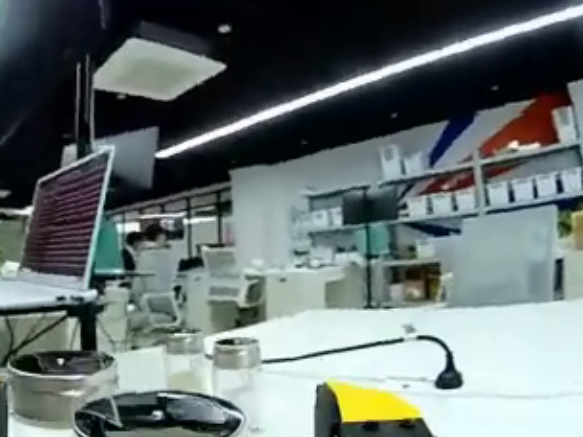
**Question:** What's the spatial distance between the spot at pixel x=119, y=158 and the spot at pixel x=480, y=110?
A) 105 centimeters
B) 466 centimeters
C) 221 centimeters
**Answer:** B)

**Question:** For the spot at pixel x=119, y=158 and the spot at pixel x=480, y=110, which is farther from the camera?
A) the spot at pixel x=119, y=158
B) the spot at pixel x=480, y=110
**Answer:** B)

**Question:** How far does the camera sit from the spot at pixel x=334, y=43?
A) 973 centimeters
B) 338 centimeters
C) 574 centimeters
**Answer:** B)

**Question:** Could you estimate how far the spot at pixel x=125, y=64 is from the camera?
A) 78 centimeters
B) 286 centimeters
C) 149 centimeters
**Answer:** B)

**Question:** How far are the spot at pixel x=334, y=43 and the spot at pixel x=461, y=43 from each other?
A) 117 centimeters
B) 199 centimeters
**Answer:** A)

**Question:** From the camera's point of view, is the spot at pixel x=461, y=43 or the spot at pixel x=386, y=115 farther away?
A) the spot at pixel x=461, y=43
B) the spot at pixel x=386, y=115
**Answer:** B)

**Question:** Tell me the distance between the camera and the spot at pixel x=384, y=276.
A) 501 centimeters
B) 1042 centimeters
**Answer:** A)

